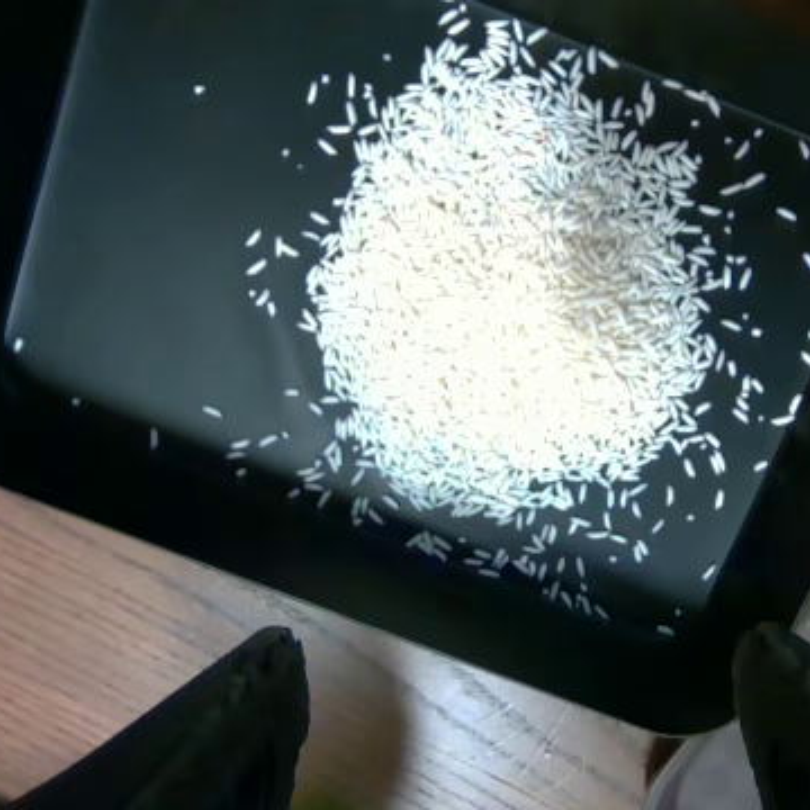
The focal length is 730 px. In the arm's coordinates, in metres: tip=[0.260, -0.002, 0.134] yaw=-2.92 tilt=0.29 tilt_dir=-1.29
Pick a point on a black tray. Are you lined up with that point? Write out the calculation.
Black tray: at (30, 417)
Spot straight below the gripper: (518, 441)
Error right in the picture ≈ -0.160 m
Error up in the picture ≈ 0.004 m
Picture right, in the arm's axes = (cos(yaw), sin(yaw)) = (cos(-2.92), sin(-2.92)) = (-0.976, -0.220)
Picture up, in the arm's axes = (-sin(yaw), cos(yaw)) = (0.220, -0.976)
Move = error right * picture right + error up * picture up = -0.160 * (-0.976, -0.220) + 0.004 * (0.220, -0.976) = (0.157, 0.031) m
Target = tip + move = (0.260, -0.002) + (0.157, 0.031) = (0.417, 0.029) m
Length of the move = sqrt(0.157^2 + 0.031^2) = 0.160 m
Lined up (within 0.02 m)? 0.160 >= 0.02, so no
